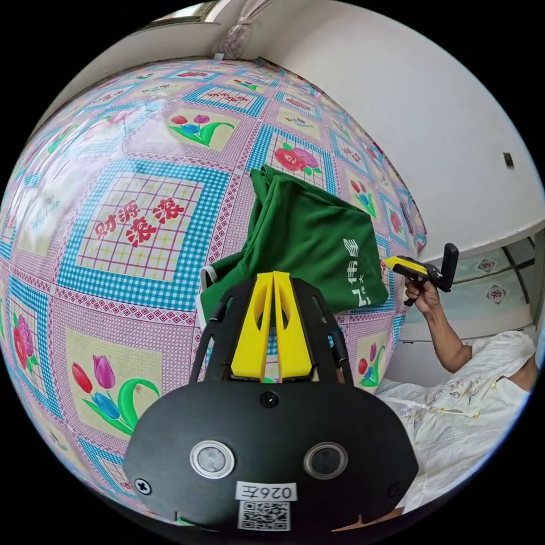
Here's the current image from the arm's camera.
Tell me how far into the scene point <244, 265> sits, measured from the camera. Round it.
Approximately 24 centimeters.
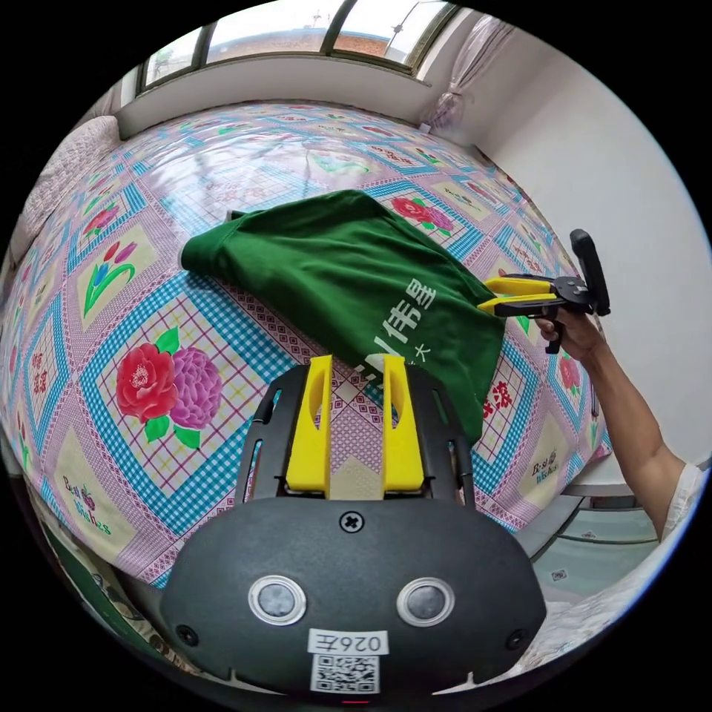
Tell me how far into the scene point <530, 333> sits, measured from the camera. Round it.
Approximately 45 centimeters.
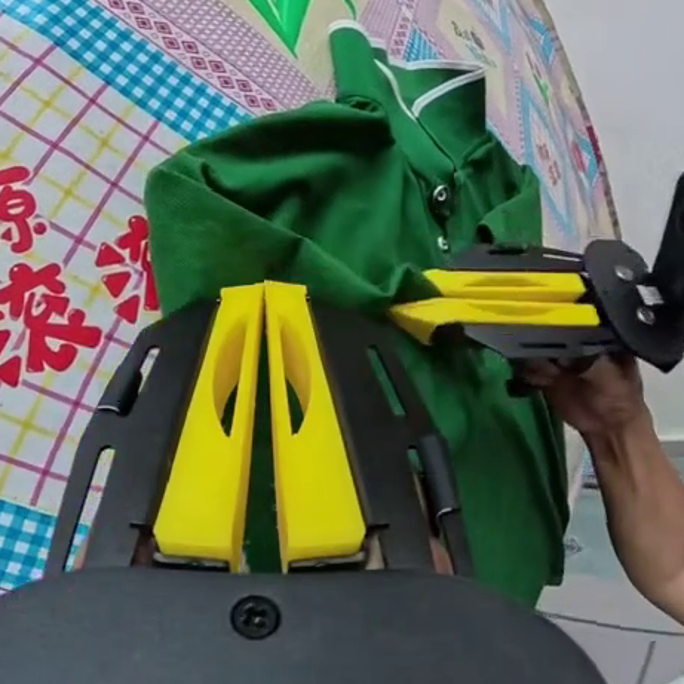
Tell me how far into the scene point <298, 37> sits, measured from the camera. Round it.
Approximately 29 centimeters.
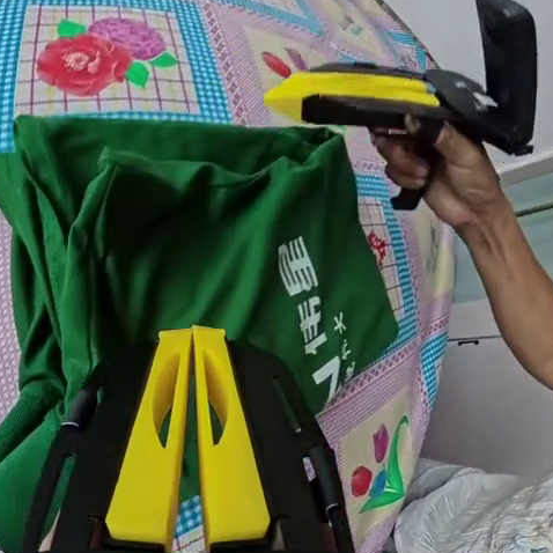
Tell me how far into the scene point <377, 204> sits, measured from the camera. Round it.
Approximately 60 centimeters.
